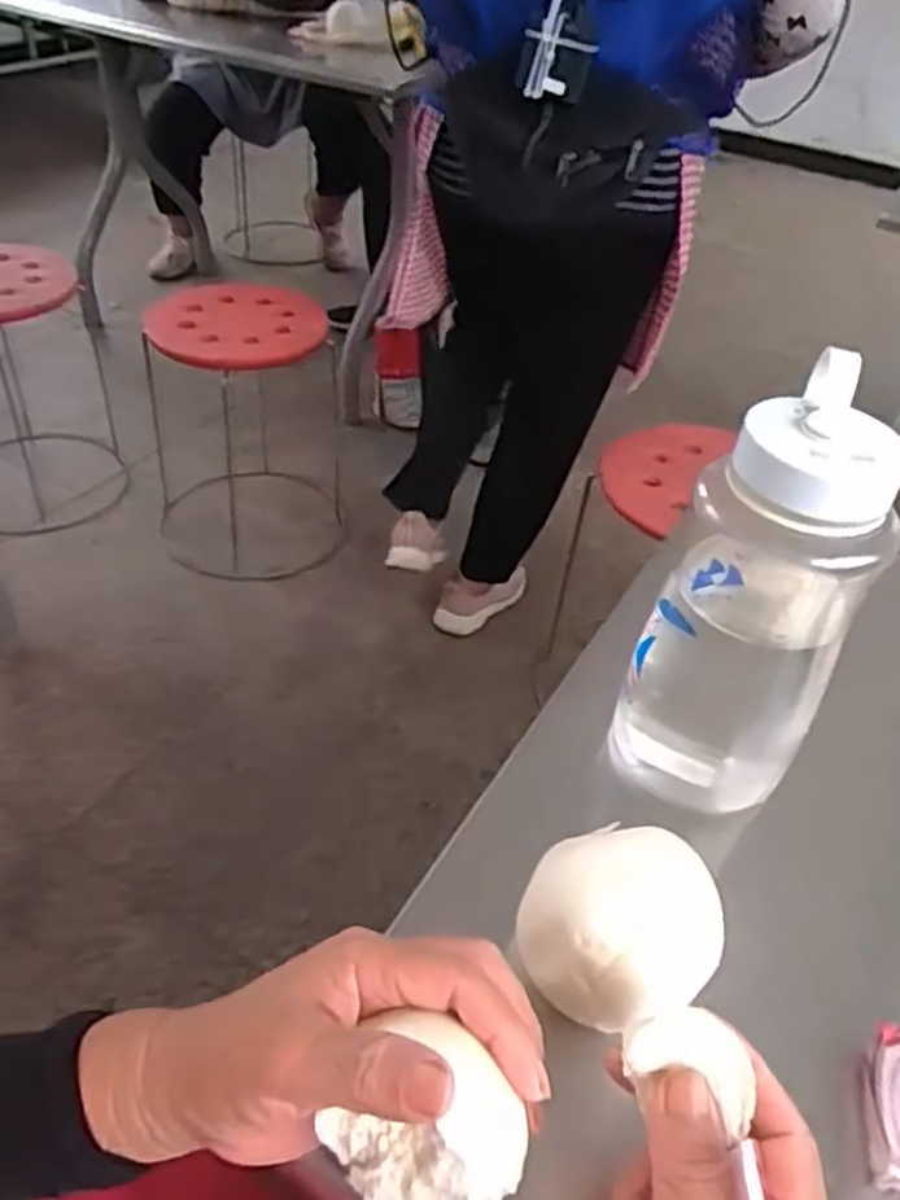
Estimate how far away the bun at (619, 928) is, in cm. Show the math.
Opposite edges: (514, 931), (725, 931)
Physical size ≈ 8.9 cm
Size in the image = 725 - 514 = 211 px
Focal length ≈ 920 px
Depth = focal length * physical size / size in the image = 920 * 8.9 / 211 = 38.8 cm
